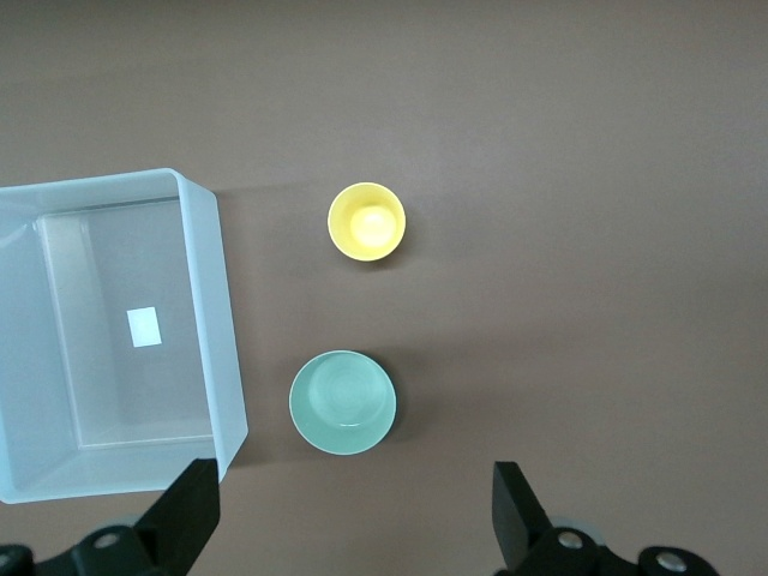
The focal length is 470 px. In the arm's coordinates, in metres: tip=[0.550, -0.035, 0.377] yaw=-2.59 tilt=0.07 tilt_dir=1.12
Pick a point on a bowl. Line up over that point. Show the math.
Bowl: at (342, 402)
Spot straight below the gripper: (397, 305)
Gap right in the picture ≈ -0.069 m
Gap up in the picture ≈ -0.117 m
Picture right, in the arm's axes = (cos(yaw), sin(yaw)) = (cos(-2.59), sin(-2.59)) = (-0.852, -0.524)
Picture up, in the arm's axes = (-sin(yaw), cos(yaw)) = (0.524, -0.852)
Move = gap right * picture right + gap up * picture up = -0.069 * (-0.852, -0.524) + (-0.117) * (0.524, -0.852) = (-0.003, 0.136) m
New position = tip + move = (0.550, -0.035) + (-0.003, 0.136) = (0.547, 0.101) m
Distance to move = sqrt((-0.003)^2 + 0.136^2) = 0.136 m
Lined up before moving (within 0.02 m)? 0.136 >= 0.02, so no
